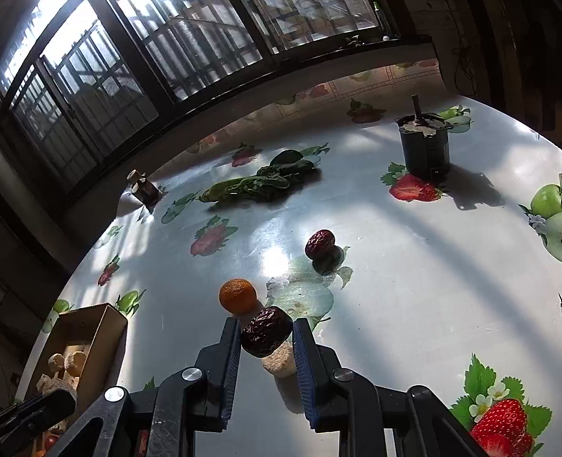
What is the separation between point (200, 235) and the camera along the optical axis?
1.177 ft

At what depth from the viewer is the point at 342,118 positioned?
475 mm

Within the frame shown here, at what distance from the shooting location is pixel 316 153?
407mm

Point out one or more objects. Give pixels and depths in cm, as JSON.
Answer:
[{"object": "beige block", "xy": [279, 360], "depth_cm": 14.6}, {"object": "black cup", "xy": [425, 146], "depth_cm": 23.4}, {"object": "dark red date", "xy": [266, 331], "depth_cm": 11.0}]

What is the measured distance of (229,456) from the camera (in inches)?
4.72

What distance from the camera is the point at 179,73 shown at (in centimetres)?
112.7

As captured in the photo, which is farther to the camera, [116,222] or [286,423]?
[116,222]

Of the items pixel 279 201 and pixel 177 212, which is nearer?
pixel 279 201

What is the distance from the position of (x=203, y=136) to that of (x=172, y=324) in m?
1.156

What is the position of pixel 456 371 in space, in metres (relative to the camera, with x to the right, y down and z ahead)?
(0.110, 0.082, 0.112)

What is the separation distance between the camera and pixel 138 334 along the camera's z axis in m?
0.249

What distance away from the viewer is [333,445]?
0.359ft

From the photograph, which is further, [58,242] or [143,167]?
[58,242]

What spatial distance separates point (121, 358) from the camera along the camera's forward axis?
8.96 inches

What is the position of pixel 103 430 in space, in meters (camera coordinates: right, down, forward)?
(-0.047, 0.052, 0.040)

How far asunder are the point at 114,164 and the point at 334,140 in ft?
4.737

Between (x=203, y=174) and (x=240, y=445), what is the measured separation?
549mm

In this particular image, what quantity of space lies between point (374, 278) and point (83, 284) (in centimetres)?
56.8
